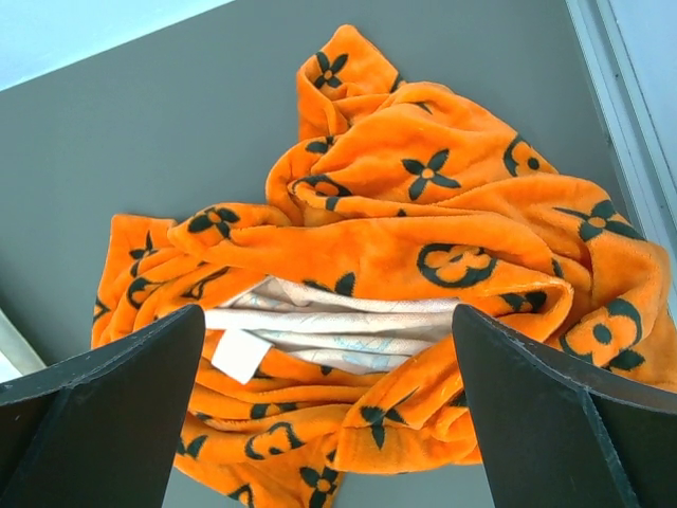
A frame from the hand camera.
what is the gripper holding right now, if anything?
nothing, its jaws are open
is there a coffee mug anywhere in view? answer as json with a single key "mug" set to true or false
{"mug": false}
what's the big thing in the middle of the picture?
a crumpled orange cloth with dark flower shapes
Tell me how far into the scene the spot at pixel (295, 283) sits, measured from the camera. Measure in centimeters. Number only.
35.3
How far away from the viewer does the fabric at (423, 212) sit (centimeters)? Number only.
32.6
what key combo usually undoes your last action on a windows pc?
ctrl+z
